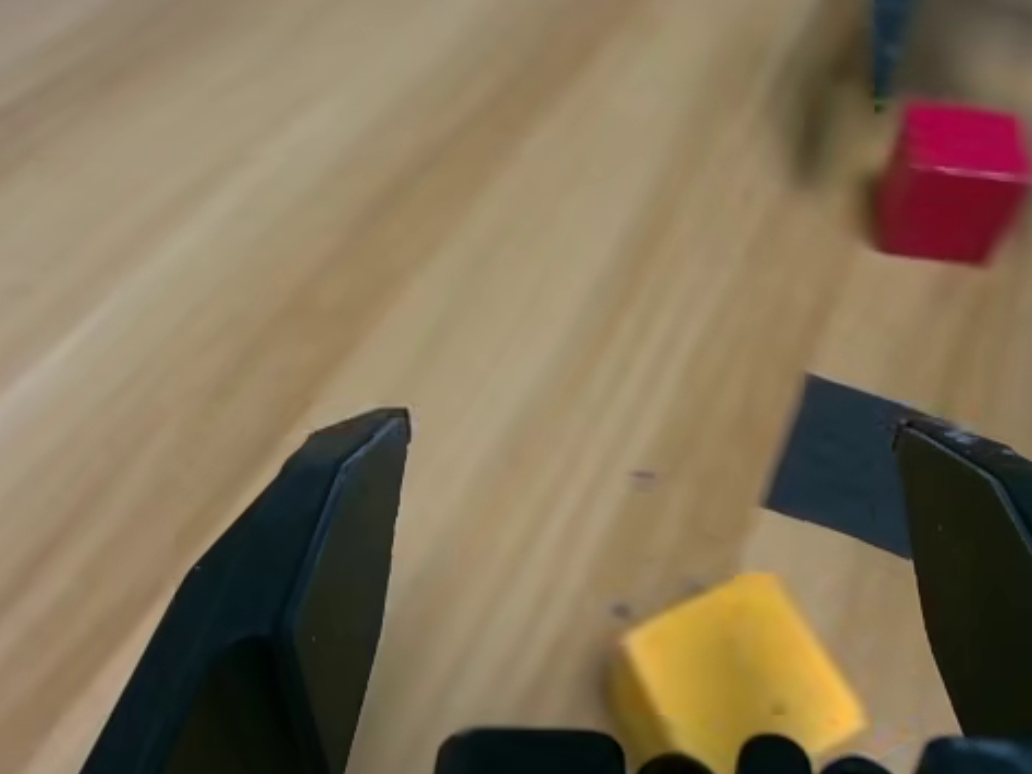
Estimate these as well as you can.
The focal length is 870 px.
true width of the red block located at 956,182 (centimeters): 4.8
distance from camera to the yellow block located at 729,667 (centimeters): 18.1
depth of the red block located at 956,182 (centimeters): 29.3
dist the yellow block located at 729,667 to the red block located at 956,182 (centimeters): 19.7
